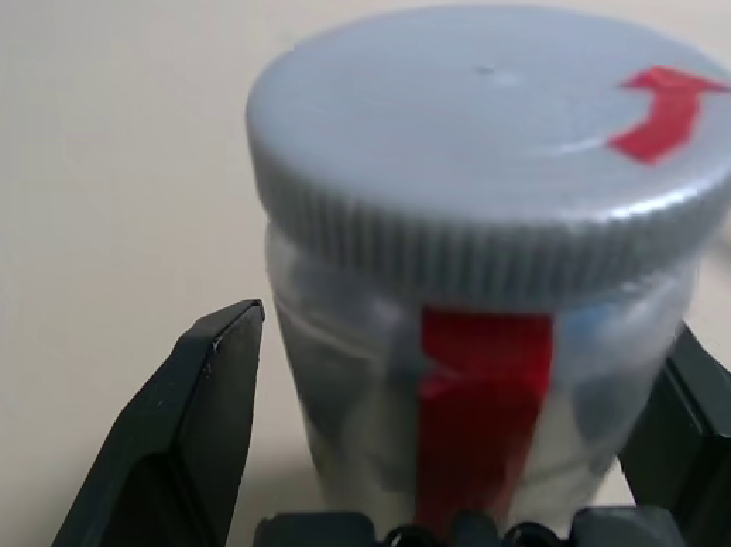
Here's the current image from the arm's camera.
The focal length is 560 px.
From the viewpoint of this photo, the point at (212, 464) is 3.5 inches away.
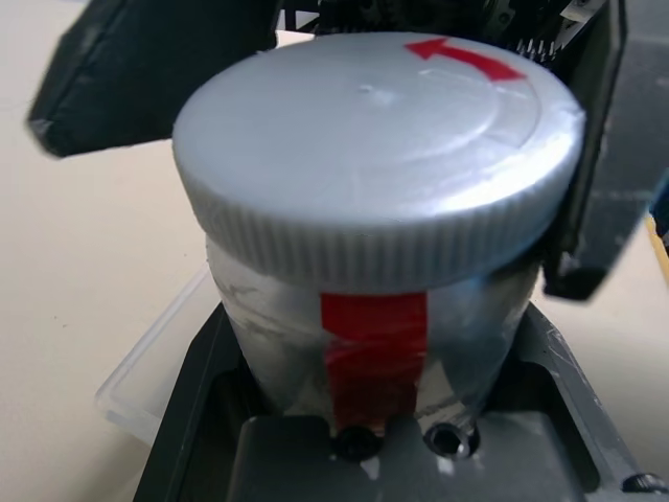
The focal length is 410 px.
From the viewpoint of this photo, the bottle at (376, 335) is 2.4 inches away.
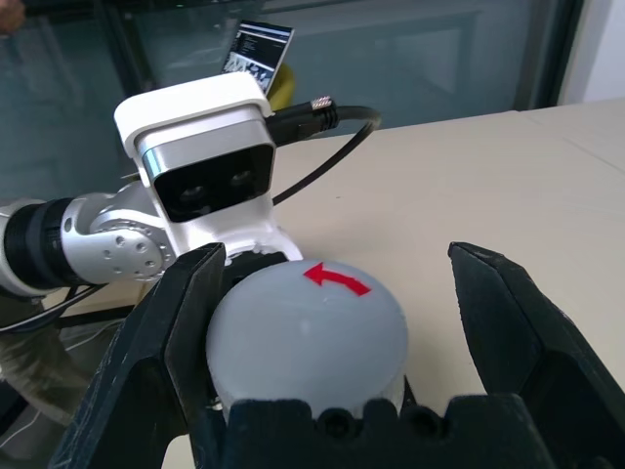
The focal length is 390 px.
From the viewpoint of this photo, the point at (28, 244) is 8.9 inches away.
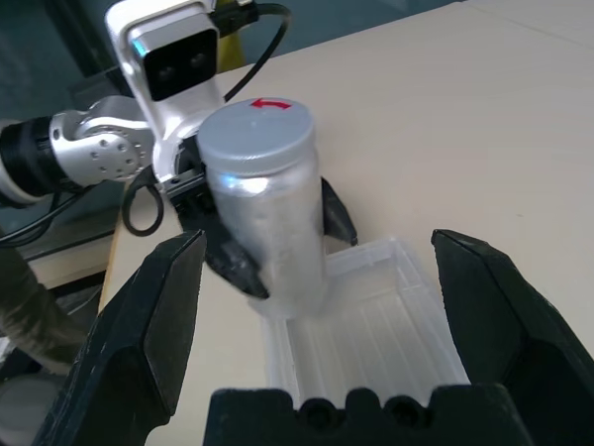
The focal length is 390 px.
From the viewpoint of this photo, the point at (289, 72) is 24.2 inches away.
